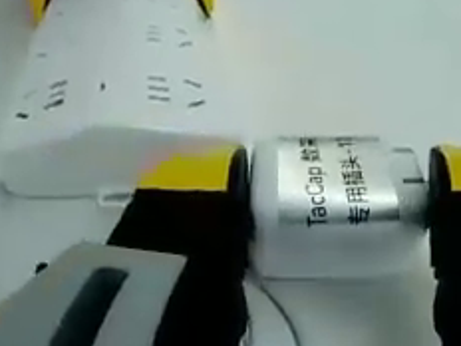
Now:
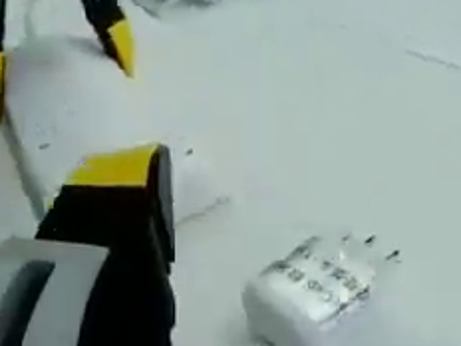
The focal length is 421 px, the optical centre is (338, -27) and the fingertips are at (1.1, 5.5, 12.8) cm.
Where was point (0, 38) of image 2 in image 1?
out of view
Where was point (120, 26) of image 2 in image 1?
out of view
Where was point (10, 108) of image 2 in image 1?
[49, 13]
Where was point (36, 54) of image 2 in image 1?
out of view
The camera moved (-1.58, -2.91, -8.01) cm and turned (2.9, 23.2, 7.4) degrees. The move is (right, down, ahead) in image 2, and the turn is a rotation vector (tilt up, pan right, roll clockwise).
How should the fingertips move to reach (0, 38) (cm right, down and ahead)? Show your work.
In image 1: out of view, so can't triangulate
Estimated depth ≈ 21.1 cm
Right of the camera ≈ -22.5 cm
Down from the camera ≈ 4.4 cm
From the fingertips = (right, down, depth) - fingertips = (-22.5, 4.4, 21.1) - (1.1, 5.5, 12.8) = (-23.6, -1.1, 8.3) cm
Between the fingers? no
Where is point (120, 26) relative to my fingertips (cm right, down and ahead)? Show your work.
In image 1: out of view, so can't triangulate
Estimated depth ≈ 28.6 cm
Right of the camera ≈ -16.5 cm
Down from the camera ≈ 4.1 cm
From the fingertips = (right, down, depth) - fingertips = (-16.5, 4.1, 28.6) - (1.1, 5.5, 12.8) = (-17.6, -1.4, 15.8) cm
Between the fingers? no
